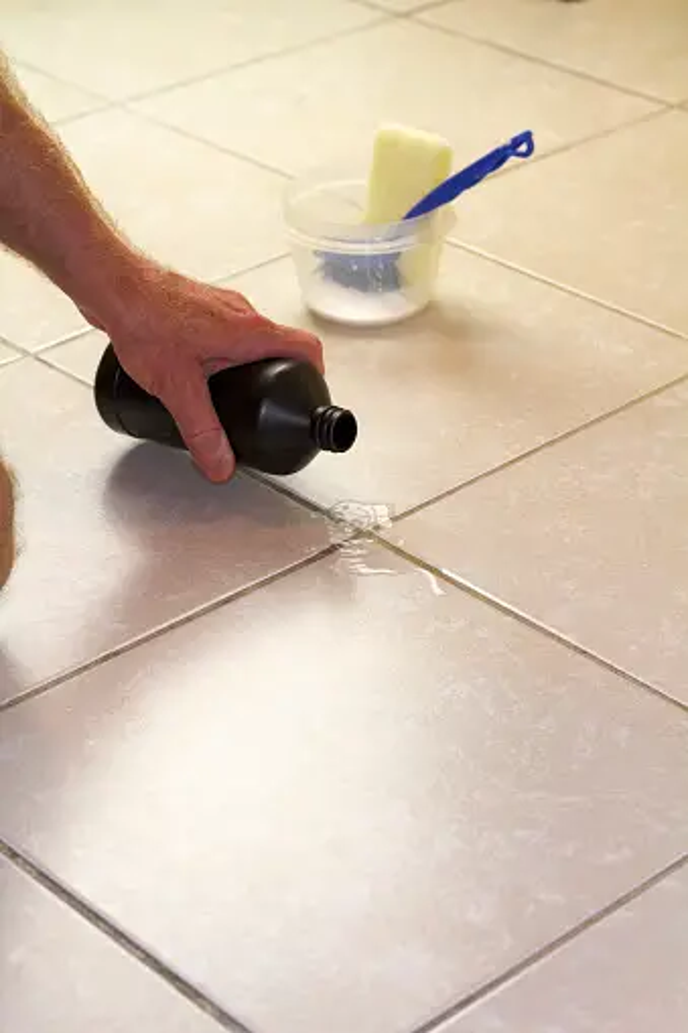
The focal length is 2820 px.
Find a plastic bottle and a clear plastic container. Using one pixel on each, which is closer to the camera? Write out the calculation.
Plastic bottle: at (244, 408), depth ~ 202.3 cm
Clear plastic container: at (360, 254), depth ~ 224.4 cm
Depths: 202.3 < 224.4
Answer: plastic bottle
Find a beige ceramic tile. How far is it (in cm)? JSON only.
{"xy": [390, 90], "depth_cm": 272.0}
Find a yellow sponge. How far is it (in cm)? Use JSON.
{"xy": [404, 171], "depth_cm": 224.7}
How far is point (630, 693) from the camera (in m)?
1.862
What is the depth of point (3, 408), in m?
2.171
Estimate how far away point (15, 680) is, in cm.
189.1
